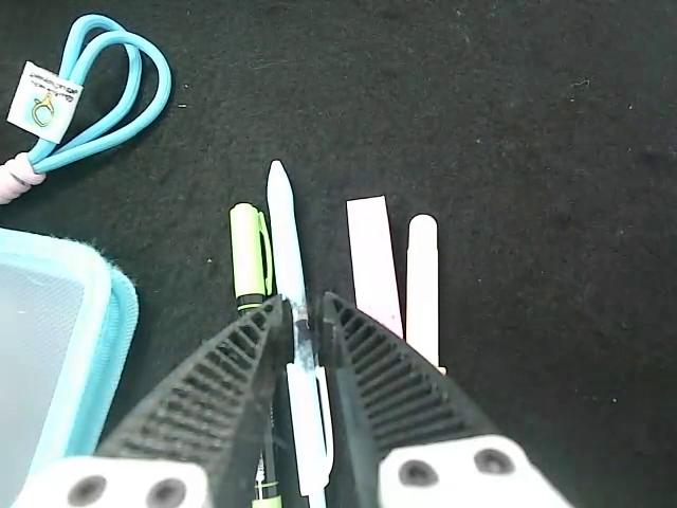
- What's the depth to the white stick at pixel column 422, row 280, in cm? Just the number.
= 19.5
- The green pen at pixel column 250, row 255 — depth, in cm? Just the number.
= 19.9
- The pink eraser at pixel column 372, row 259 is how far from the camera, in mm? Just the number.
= 196
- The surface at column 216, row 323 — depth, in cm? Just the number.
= 20.3
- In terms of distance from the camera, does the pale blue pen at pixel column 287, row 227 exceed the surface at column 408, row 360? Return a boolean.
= True
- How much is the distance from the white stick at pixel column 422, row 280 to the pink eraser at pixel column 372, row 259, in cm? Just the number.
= 2.2
